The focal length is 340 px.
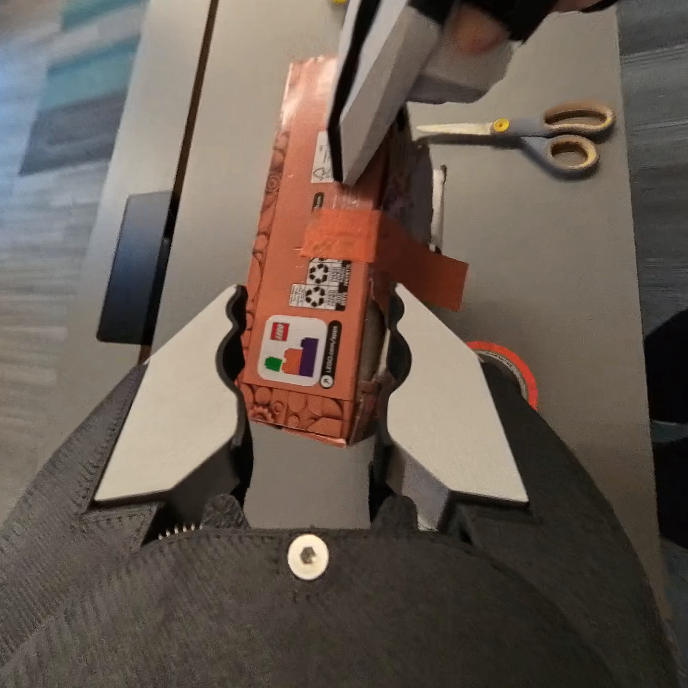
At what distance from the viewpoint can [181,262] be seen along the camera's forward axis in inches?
19.58

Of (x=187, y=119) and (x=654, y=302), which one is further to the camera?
(x=654, y=302)

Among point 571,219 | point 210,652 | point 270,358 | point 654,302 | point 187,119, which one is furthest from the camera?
point 654,302

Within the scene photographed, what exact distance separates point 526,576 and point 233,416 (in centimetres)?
5.9

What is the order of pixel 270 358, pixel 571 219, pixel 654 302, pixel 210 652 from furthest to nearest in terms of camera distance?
pixel 654 302 → pixel 571 219 → pixel 270 358 → pixel 210 652

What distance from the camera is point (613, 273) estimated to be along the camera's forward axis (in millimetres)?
359

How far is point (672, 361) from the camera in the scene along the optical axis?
21.36 inches

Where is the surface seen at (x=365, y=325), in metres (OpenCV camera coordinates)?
(0.008, -0.009, 0.146)

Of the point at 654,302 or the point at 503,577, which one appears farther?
the point at 654,302

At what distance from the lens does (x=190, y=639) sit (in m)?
0.044

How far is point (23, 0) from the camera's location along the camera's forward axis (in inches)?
85.43

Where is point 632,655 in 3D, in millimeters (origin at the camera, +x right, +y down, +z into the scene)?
(36, 40, 51)

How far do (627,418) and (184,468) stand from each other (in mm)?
399

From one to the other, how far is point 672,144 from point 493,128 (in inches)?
41.84

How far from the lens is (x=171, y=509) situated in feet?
0.207

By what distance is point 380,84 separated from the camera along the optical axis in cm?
12.2

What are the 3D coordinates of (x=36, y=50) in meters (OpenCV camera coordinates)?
(-2.102, -2.000, 2.014)

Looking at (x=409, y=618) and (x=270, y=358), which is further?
(x=270, y=358)

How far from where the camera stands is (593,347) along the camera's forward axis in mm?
355

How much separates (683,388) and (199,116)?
86.4 centimetres

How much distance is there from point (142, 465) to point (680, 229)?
1.386 metres

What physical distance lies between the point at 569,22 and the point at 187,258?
57.4 centimetres

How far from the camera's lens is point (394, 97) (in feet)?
0.412
